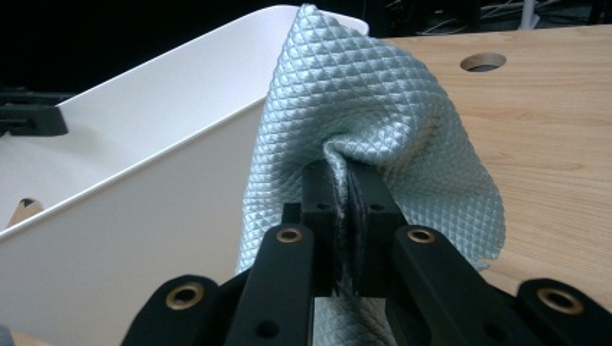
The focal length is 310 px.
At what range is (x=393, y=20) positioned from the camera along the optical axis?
170.8cm

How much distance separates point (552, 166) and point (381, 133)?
0.230 metres

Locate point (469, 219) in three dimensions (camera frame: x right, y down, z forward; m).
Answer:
(0.057, 0.016, 0.108)

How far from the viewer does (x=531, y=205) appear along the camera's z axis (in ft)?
0.735

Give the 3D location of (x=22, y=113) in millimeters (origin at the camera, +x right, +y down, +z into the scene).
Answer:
(-213, -45, 234)

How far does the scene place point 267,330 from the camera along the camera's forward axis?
0.048 metres

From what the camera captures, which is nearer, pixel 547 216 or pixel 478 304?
pixel 478 304

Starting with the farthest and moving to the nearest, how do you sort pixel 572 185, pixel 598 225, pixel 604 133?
pixel 604 133, pixel 572 185, pixel 598 225

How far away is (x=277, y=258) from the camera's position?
61 millimetres

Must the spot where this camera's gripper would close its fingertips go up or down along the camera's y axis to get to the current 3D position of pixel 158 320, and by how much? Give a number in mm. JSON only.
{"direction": "down", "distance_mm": 17}

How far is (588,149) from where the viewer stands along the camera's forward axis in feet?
0.801

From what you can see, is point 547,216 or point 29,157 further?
point 29,157

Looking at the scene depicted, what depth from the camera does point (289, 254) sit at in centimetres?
6.3

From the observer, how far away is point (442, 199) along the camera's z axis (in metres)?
0.105

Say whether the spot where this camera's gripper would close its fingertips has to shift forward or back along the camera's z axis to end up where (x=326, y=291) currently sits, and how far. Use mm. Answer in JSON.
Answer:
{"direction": "back", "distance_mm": 36}

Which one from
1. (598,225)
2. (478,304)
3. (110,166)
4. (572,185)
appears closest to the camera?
(478,304)

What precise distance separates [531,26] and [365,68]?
1916 mm

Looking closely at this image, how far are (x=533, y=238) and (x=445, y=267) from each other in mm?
196

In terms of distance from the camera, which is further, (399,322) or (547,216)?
(547,216)

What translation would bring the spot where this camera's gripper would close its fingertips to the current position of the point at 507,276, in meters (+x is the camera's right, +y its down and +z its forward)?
(0.117, 0.058, 0.082)

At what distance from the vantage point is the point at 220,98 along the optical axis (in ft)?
1.031

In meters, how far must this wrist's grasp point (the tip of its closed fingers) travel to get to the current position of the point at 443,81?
0.331

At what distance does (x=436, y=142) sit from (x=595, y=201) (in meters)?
0.201

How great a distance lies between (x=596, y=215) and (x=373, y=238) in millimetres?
220

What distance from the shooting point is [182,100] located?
304mm

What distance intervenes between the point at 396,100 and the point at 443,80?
1.129 ft

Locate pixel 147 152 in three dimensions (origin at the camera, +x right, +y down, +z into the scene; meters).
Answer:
(-0.154, -0.020, 0.305)
